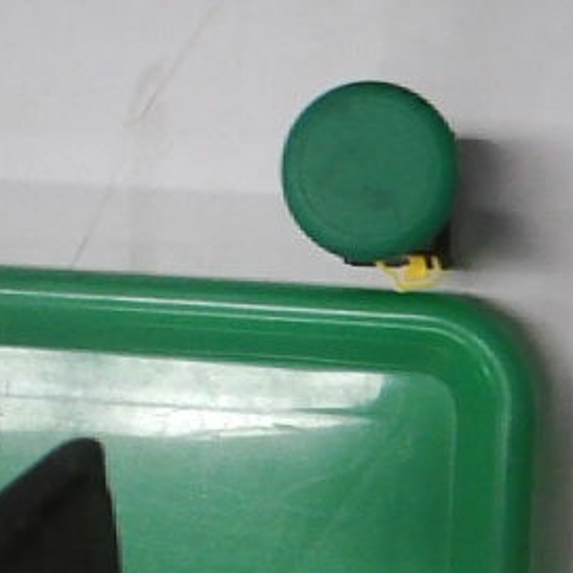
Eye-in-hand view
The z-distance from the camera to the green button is 22 cm.
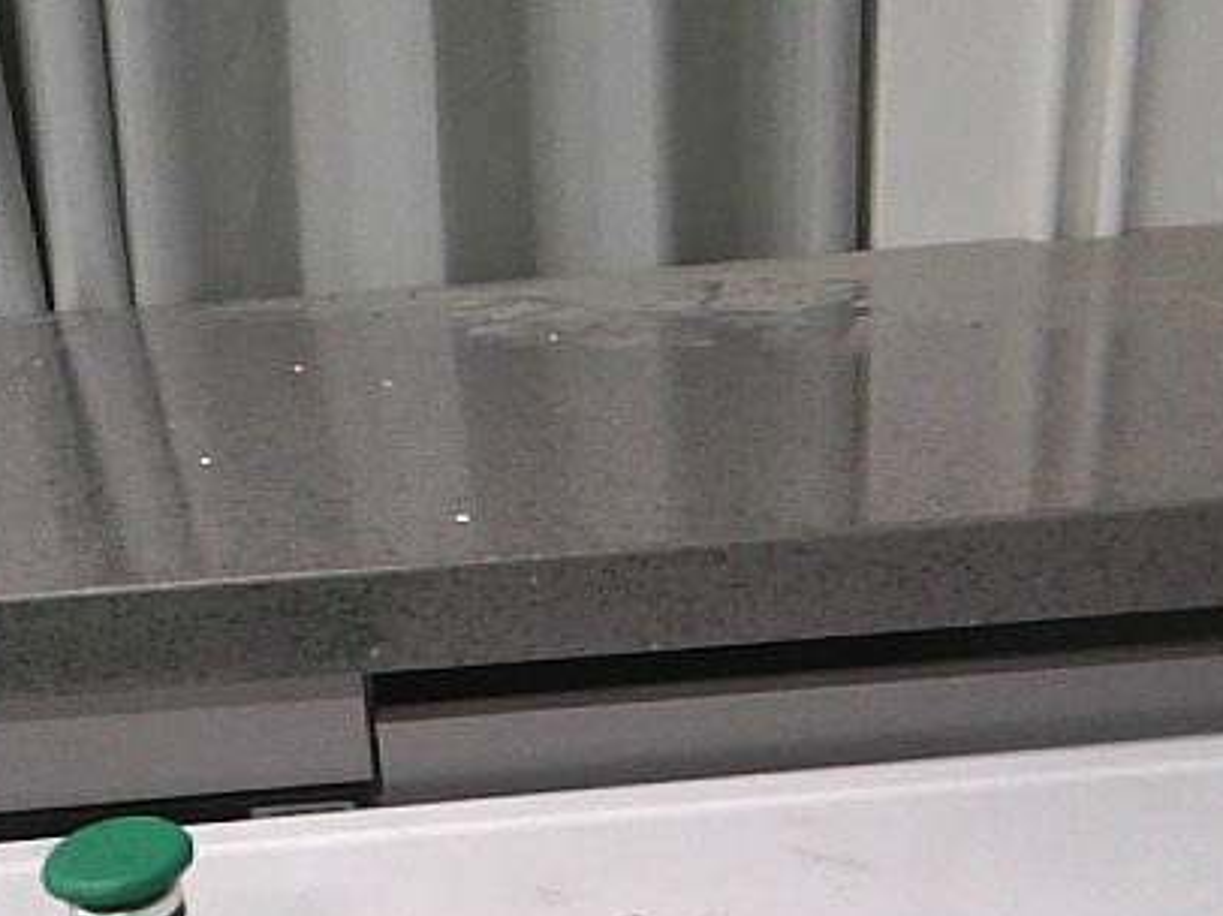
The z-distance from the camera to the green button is 38 cm.
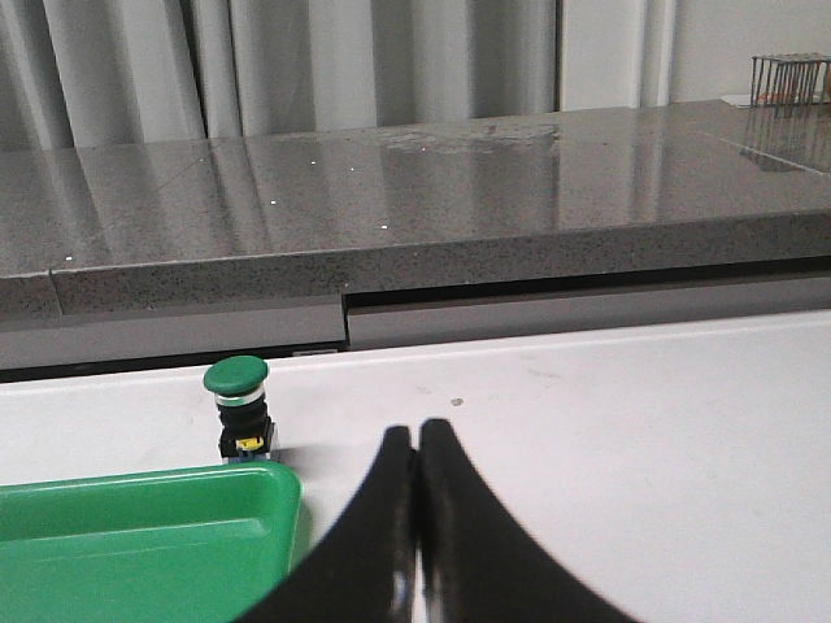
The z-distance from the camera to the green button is 38 cm.
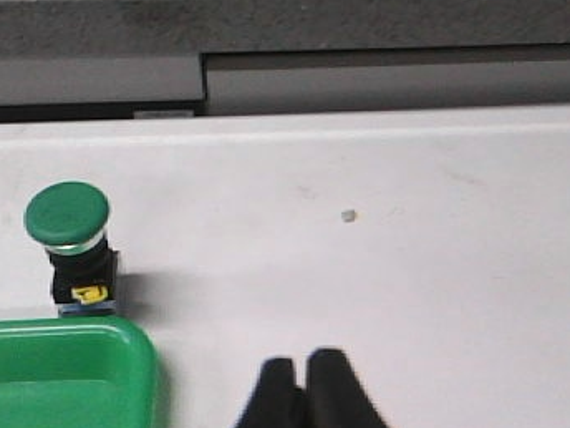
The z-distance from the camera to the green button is 38 cm.
